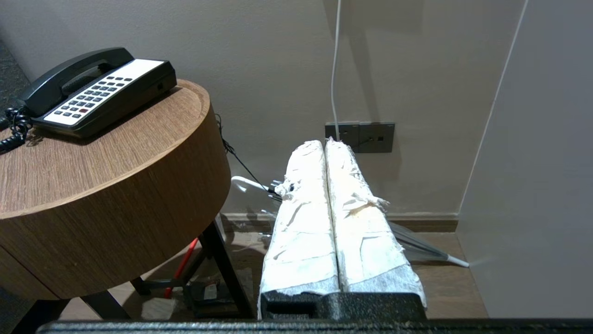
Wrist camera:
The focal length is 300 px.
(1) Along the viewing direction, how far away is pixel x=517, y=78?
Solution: 22.9 inches
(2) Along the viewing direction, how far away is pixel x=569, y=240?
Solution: 18.3 inches
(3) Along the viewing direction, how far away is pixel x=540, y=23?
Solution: 20.0 inches
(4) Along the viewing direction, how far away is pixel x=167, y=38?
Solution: 26.1 inches
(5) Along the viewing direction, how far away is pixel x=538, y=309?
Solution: 21.8 inches
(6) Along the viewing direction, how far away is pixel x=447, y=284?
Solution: 32.5 inches
